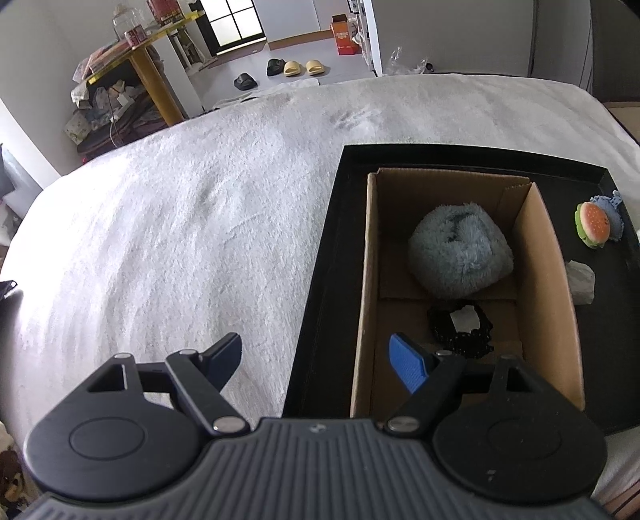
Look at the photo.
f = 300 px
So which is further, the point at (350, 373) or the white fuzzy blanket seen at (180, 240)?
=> The white fuzzy blanket seen at (180, 240), I'd say.
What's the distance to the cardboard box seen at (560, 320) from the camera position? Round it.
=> It's roughly 15 cm from the lens.
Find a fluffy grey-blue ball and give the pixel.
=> (460, 250)
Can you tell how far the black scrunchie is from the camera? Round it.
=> I'd say 22 cm.
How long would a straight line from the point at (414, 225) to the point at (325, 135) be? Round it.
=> Somewhere around 26 cm.
